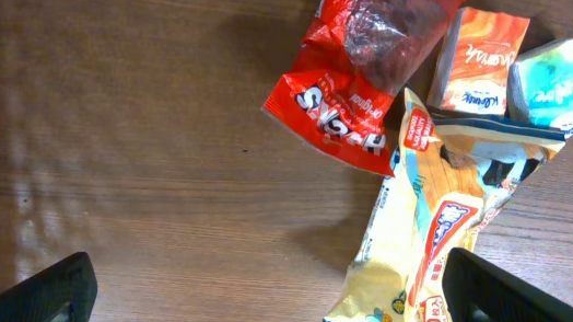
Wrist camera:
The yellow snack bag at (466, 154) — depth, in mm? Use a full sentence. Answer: The distance between the lens and the yellow snack bag at (466, 154) is 241 mm.
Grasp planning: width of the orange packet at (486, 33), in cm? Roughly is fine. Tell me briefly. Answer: The width of the orange packet at (486, 33) is 5 cm.
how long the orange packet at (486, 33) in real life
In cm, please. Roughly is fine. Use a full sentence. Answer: A ruler laid along the orange packet at (486, 33) would read about 7 cm.
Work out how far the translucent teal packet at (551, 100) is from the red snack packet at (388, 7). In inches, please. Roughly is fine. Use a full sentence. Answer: In the real scene, the translucent teal packet at (551, 100) and the red snack packet at (388, 7) are separated by 6 in, point to point.
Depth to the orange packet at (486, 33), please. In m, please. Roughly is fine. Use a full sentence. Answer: From where the picture was taken, the orange packet at (486, 33) is about 0.25 m away.
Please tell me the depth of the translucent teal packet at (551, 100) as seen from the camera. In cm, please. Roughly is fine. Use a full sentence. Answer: The camera sees the translucent teal packet at (551, 100) at a depth of 27 cm.
